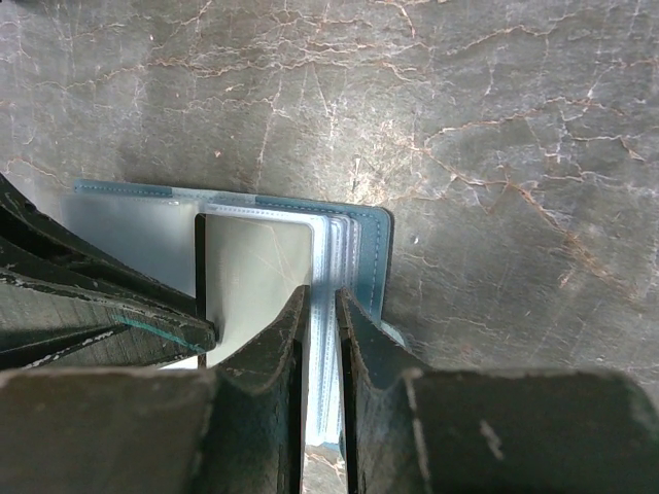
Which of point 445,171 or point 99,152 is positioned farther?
point 99,152

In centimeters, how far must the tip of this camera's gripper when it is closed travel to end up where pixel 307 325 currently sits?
3.8

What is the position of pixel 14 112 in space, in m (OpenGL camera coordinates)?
(-0.186, 0.081, -0.237)

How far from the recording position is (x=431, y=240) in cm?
14.2

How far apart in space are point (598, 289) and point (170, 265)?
16.5 cm

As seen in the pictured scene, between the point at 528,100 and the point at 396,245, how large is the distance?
2.45 inches

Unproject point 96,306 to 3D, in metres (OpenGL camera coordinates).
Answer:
(-0.083, -0.021, -0.143)

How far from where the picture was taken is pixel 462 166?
0.436 ft

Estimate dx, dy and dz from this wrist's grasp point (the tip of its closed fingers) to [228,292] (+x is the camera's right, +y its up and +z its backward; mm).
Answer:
(-40, -1, -23)

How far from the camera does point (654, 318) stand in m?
0.12

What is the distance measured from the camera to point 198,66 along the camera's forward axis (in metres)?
0.17

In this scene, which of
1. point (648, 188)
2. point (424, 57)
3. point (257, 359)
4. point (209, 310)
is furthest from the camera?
point (209, 310)

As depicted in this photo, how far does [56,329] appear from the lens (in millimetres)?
141

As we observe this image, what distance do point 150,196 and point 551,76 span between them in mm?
173

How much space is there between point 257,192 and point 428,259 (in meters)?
0.08

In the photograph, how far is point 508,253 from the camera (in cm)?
13.1

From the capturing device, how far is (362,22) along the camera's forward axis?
0.456 feet

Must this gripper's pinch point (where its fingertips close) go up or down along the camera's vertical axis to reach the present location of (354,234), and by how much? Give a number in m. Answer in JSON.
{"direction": "up", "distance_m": 0.023}

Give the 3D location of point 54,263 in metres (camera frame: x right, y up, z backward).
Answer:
(-0.093, -0.005, -0.136)

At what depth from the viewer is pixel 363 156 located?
0.483ft

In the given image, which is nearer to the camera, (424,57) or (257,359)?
(257,359)

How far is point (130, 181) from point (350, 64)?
0.13 m

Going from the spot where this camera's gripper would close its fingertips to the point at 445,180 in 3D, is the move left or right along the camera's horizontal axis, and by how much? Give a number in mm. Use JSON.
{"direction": "right", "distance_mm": 42}

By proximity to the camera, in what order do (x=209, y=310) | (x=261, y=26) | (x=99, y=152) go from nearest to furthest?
(x=261, y=26) → (x=209, y=310) → (x=99, y=152)

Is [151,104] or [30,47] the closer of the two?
[151,104]

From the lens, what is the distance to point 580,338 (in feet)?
0.41

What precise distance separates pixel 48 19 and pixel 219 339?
0.19 meters
